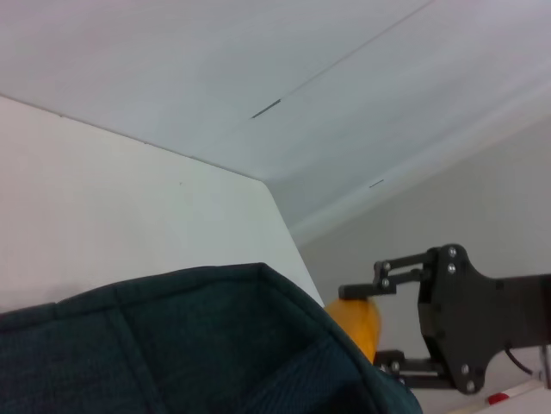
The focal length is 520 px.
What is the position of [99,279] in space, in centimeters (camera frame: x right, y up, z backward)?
(-13.1, -5.4, -40.6)

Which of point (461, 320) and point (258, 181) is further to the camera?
point (258, 181)

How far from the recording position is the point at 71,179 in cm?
44.1

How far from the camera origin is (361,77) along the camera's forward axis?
669mm

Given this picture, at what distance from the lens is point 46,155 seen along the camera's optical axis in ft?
1.406

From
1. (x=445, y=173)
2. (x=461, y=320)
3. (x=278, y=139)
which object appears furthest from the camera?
(x=445, y=173)

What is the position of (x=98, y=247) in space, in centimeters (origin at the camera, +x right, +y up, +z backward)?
(-13.8, -3.0, -42.5)

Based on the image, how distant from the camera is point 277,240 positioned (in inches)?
32.34

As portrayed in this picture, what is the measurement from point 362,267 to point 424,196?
0.874ft

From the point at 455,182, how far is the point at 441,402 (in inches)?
22.86

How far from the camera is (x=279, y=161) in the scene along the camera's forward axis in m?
0.830

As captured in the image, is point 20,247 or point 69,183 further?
point 69,183

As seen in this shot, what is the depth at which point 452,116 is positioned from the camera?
100.2 cm

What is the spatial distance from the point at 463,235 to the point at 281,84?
1.000 m

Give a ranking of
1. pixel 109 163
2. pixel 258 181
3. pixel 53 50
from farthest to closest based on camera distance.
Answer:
pixel 258 181
pixel 109 163
pixel 53 50

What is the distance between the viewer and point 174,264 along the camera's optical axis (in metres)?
0.512

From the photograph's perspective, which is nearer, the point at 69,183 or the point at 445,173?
the point at 69,183

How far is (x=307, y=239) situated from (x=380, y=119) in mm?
719

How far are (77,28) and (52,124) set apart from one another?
0.104 m

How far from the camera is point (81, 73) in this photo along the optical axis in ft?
1.430

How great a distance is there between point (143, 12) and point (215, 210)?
0.309m

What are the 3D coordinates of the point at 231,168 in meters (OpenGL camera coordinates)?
(-0.057, 0.060, -0.773)

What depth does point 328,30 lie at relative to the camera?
53.3 cm
